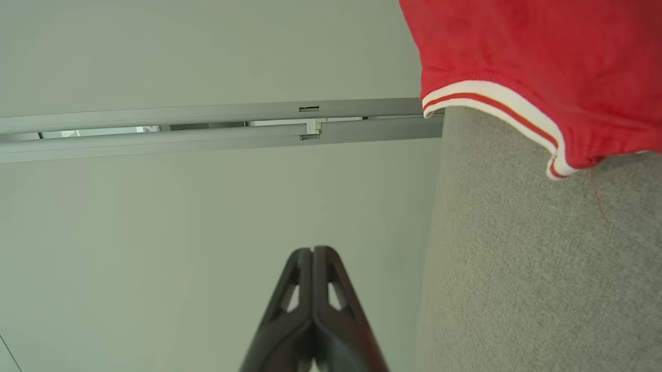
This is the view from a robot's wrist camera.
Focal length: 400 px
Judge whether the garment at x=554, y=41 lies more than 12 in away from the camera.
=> no
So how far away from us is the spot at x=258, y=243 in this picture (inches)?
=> 25.7 in
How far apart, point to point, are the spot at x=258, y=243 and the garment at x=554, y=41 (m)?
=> 0.559 m
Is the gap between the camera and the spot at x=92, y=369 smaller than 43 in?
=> yes
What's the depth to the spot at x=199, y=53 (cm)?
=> 54.3 cm
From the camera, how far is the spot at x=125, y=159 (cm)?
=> 57.2 cm
